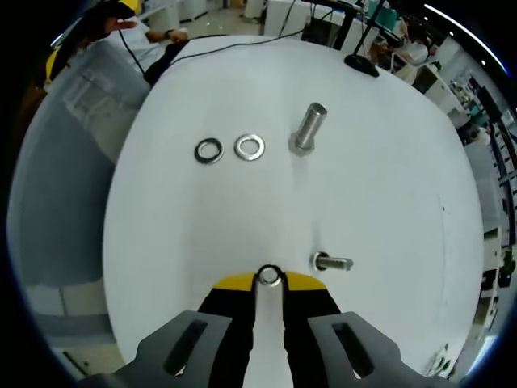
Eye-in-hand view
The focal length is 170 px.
The physical width of the small washer at (254, 137) comes out to 3.4 cm.
Seen from the camera, the small washer at (254, 137) lies at a depth of 19.6 cm.
